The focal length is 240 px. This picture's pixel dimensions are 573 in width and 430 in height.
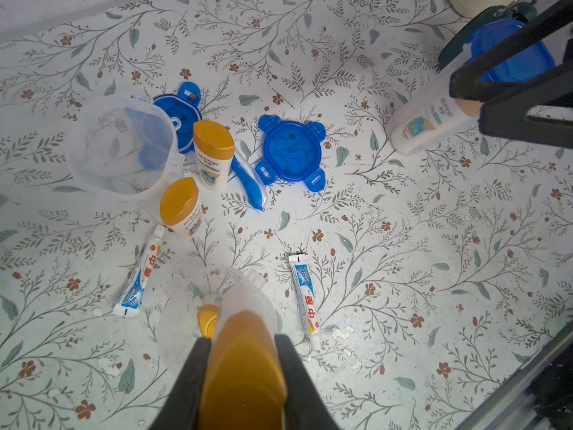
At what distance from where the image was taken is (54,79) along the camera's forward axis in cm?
27.7

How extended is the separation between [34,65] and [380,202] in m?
0.51

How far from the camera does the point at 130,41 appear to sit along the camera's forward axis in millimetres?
315

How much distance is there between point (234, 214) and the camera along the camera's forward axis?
31.1 cm

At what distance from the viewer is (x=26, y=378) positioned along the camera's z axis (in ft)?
0.71

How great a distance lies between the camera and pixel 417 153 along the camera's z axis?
0.41m

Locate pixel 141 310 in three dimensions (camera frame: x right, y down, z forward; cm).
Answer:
(-17.1, 10.6, 26.2)

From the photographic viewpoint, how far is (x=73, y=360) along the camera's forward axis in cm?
23.3

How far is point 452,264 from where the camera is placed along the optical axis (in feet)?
1.27

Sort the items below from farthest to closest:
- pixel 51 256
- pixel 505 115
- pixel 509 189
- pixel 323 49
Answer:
pixel 509 189, pixel 323 49, pixel 51 256, pixel 505 115

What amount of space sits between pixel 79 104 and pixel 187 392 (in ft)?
1.25

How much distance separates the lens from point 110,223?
0.880 ft

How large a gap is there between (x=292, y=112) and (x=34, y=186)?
35.2cm

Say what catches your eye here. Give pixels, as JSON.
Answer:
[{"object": "empty jar", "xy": [122, 148]}]

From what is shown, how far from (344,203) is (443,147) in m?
0.20

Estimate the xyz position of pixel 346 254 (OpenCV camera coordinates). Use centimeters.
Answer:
(7.8, 5.0, 34.3)

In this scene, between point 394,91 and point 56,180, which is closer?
point 56,180

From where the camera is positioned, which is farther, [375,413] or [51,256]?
[375,413]
